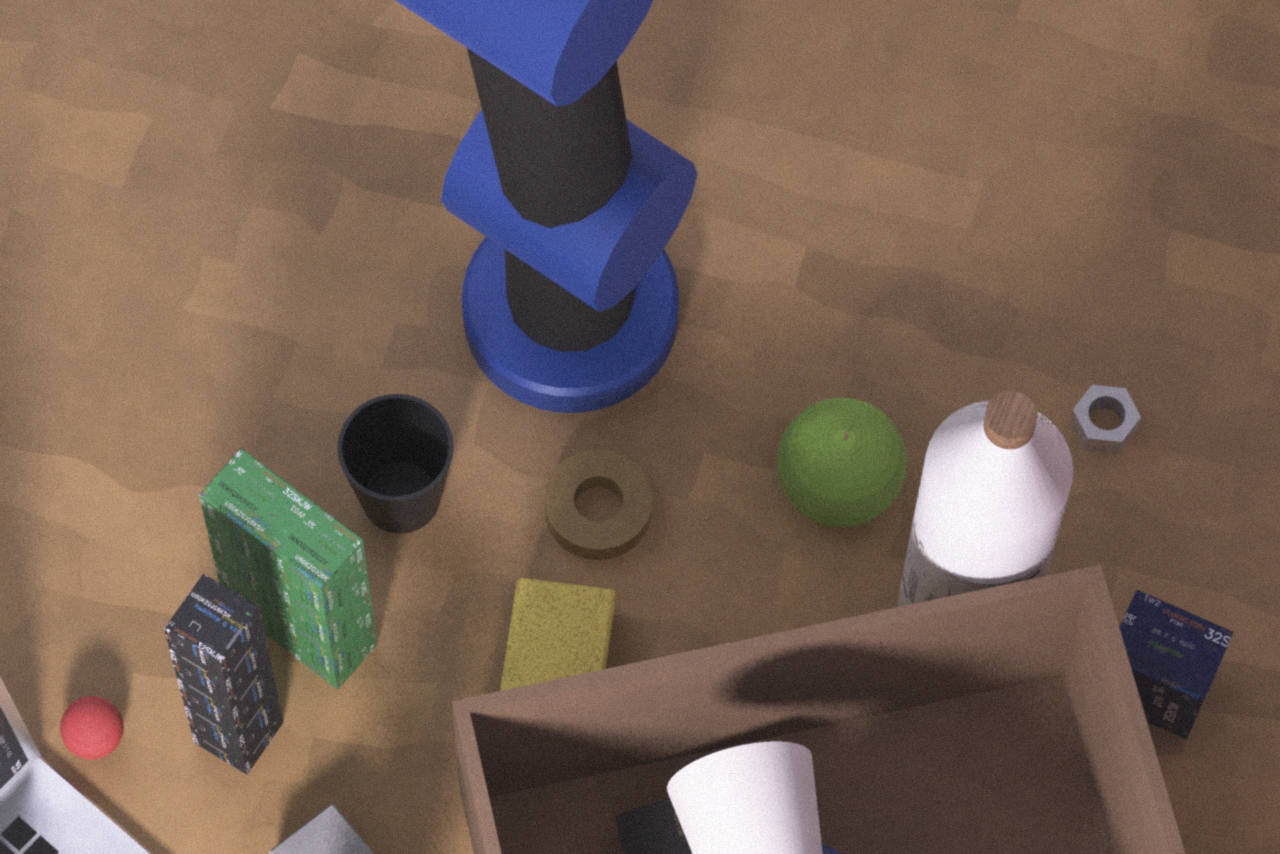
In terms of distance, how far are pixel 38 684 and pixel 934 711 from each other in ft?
1.876

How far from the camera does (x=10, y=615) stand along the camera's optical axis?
8.688 ft

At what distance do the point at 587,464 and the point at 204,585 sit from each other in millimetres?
334

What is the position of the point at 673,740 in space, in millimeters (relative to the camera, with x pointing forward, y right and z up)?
(2580, 21, -196)

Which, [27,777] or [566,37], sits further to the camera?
[27,777]

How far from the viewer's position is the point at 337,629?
2546 millimetres

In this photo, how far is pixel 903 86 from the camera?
2.808 metres

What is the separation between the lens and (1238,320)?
8.995 ft

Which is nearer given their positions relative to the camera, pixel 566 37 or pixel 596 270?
pixel 566 37

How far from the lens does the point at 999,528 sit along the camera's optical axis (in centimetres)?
242.3

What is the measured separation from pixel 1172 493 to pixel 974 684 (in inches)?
7.75

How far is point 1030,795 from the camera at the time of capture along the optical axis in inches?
102.56

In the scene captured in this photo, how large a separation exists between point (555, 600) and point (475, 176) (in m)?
0.284

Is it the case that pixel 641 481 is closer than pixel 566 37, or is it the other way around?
pixel 566 37

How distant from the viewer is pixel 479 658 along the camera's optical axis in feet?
8.662

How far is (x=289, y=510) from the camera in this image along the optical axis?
2481mm

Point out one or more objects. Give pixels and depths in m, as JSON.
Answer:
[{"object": "box", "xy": [1171, 660], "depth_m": 2.567}, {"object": "cup", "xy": [396, 460], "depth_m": 2.687}]

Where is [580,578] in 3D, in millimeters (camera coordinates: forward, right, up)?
(2663, -38, -98)
